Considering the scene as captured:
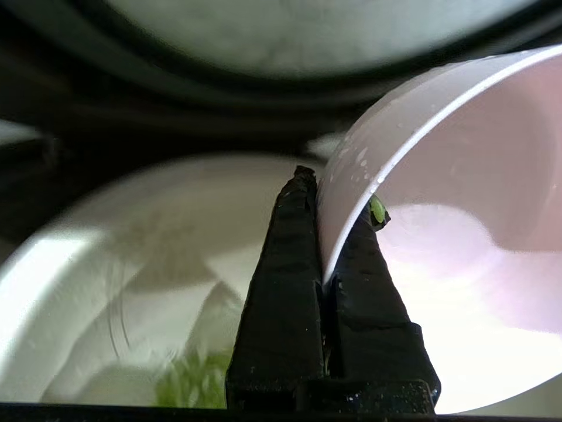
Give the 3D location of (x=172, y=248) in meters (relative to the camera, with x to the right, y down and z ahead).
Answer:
(-0.059, 0.020, 0.208)

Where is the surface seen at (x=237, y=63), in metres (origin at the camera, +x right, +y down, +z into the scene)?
(-0.018, -0.061, 0.155)

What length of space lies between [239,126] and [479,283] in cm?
13.6

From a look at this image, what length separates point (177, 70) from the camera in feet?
0.484

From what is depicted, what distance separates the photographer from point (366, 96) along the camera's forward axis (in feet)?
0.676

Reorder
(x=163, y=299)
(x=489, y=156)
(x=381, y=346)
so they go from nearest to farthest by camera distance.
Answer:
(x=381, y=346), (x=489, y=156), (x=163, y=299)

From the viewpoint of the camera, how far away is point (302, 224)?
107 millimetres

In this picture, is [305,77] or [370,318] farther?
[305,77]

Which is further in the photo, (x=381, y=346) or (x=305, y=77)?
(x=305, y=77)

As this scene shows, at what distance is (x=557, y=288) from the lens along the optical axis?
16.0 centimetres

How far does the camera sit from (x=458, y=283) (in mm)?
177

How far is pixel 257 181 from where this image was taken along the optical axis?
0.208 meters

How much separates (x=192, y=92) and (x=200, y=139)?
0.031 m

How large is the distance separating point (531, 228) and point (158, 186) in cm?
16.9

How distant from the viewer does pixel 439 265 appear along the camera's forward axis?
0.175 meters

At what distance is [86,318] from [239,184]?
9.9cm

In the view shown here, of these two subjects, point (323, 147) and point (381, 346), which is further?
point (323, 147)

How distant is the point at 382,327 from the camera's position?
7.7 centimetres

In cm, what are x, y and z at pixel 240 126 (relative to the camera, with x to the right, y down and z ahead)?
(-2.0, -4.2, 19.0)

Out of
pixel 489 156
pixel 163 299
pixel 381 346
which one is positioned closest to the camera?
pixel 381 346

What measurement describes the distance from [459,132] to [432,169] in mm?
18

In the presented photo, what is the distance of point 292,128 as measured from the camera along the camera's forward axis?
0.207 m

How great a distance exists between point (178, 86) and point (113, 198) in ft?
0.181
